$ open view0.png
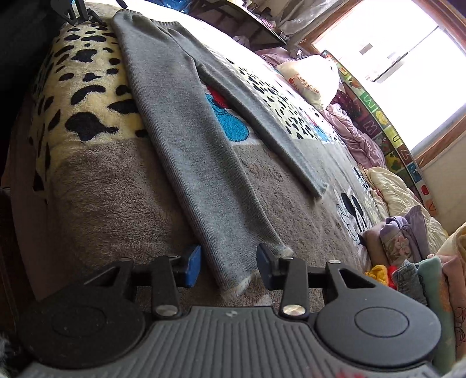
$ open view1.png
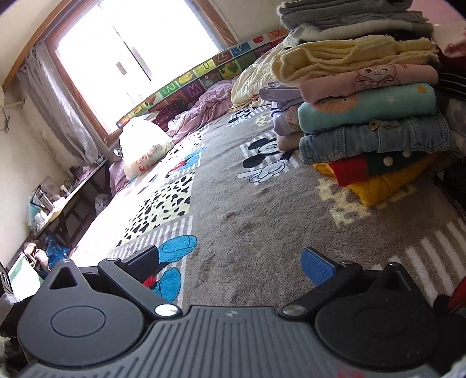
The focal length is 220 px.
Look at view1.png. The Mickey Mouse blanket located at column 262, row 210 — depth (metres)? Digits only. 0.388
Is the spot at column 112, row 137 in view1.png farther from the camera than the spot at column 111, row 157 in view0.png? Yep.
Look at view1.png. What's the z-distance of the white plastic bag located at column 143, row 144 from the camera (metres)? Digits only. 1.214
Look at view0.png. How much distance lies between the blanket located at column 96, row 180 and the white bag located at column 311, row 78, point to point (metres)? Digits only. 1.270
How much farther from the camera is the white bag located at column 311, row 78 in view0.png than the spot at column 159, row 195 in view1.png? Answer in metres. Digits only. 0.318
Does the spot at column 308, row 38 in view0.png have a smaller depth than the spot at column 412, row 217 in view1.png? Nope.
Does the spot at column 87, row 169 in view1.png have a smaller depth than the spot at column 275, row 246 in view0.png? Nope.
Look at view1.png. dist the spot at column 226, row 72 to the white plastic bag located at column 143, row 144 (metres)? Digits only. 0.915
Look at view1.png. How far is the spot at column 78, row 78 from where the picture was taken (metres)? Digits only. 1.493
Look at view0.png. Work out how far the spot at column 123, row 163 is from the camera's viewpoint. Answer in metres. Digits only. 0.149
